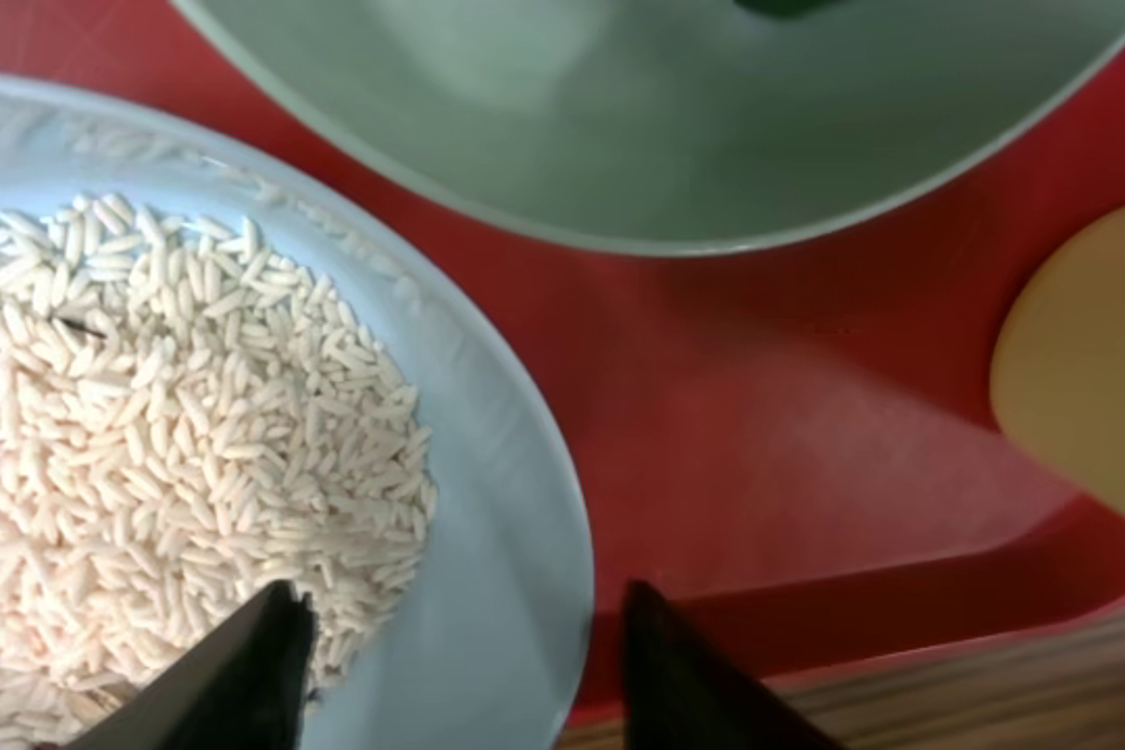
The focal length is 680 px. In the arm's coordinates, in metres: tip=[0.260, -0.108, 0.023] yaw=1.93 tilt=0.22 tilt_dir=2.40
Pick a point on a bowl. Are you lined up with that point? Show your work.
Bowl: at (642, 126)
Where the gripper would land: (424, 490)
Offset right in the image: about 0.035 m
Offset up in the image: about 0.065 m
Image right, in the arm's axes = (cos(yaw), sin(yaw)) = (cos(1.93), sin(1.93)) = (-0.352, 0.936)
Image up, in the arm's axes = (-sin(yaw), cos(yaw)) = (-0.936, -0.352)
Move = offset right * image right + offset up * image up = 0.035 * (-0.352, 0.936) + 0.065 * (-0.936, -0.352) = (-0.073, 0.010) m
Goal = tip + move = (0.260, -0.108) + (-0.073, 0.010) = (0.187, -0.098) m
Length of the move = sqrt((-0.073)^2 + 0.010^2) = 0.074 m
Lined up (within 0.02 m)? 0.074 >= 0.02, so no
